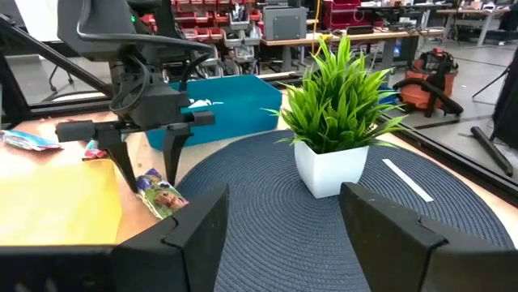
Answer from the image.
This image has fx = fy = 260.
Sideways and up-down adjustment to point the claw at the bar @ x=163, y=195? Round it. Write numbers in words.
twelve centimetres to the left, then ten centimetres down
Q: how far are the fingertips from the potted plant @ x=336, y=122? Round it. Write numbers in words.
seventeen centimetres
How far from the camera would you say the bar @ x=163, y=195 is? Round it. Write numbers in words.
thirty-one centimetres
